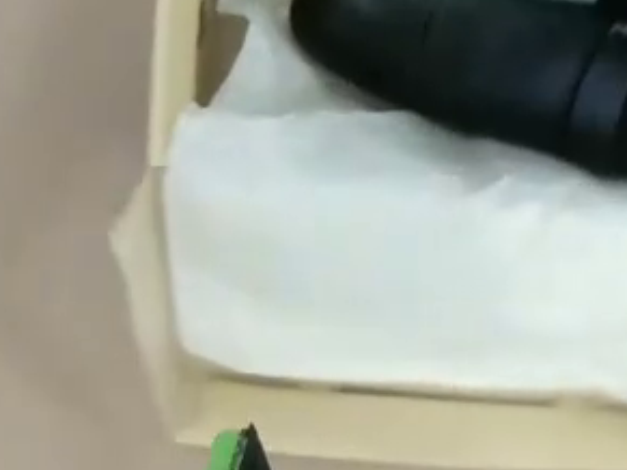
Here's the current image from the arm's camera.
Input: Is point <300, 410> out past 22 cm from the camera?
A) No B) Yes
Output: B
